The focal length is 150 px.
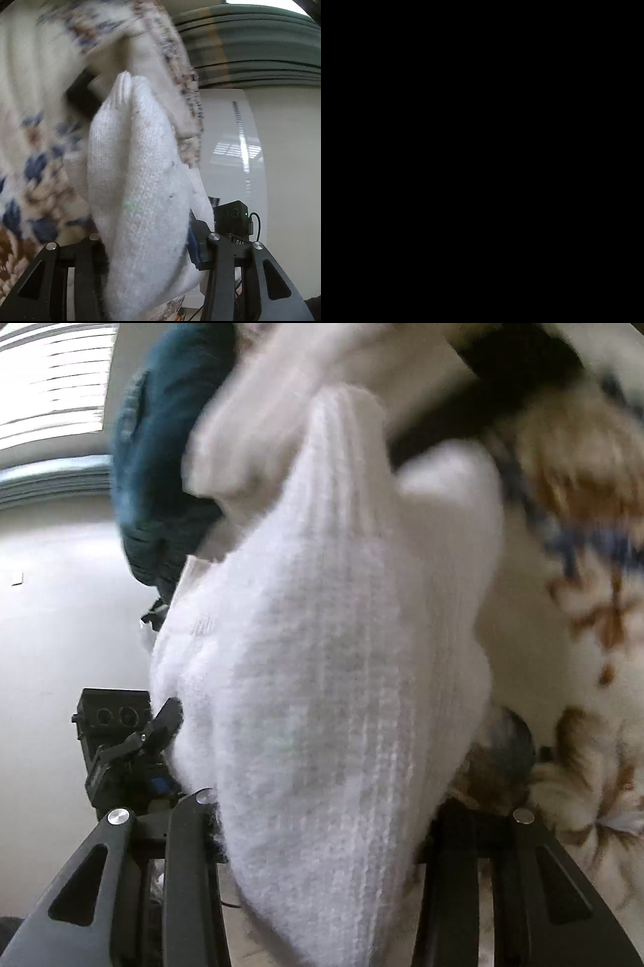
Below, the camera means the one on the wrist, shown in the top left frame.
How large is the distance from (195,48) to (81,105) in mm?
1338

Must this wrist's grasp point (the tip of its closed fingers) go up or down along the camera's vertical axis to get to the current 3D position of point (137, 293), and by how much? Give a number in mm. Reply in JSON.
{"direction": "down", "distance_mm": 27}

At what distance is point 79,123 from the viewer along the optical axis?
0.625 feet

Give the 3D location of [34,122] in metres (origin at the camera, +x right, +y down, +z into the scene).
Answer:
(-0.145, -0.047, 0.126)

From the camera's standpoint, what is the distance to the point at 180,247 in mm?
76

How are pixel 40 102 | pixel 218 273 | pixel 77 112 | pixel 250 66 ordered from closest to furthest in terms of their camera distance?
1. pixel 218 273
2. pixel 40 102
3. pixel 77 112
4. pixel 250 66

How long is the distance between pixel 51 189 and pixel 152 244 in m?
0.150

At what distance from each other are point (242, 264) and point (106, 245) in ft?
0.261

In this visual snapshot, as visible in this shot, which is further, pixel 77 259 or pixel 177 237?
pixel 177 237

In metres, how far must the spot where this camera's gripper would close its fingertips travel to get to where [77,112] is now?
0.168

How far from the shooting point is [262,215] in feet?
2.605

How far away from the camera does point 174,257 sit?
72 millimetres

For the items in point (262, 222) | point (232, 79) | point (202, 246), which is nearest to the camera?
point (202, 246)

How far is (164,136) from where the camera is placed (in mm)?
80

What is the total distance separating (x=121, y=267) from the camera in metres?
0.059

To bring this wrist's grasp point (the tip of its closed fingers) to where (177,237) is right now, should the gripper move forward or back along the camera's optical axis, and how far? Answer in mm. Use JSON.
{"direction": "back", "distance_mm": 54}

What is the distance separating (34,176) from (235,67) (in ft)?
5.297

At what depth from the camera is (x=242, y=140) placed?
3.599 feet

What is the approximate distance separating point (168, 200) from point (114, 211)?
32 millimetres

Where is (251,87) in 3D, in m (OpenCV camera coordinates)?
(0.975, -0.789, 1.257)

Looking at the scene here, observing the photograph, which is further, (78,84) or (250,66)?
(250,66)

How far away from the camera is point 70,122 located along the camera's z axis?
17.6cm

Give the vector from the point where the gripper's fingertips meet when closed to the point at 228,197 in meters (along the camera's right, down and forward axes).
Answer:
(0.469, 0.203, 0.799)

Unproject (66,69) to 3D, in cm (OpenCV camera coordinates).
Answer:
(-13.7, -13.7, 16.0)

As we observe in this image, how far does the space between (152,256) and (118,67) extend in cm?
21.9

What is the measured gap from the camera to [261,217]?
31.10 inches

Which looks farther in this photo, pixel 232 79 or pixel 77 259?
pixel 232 79
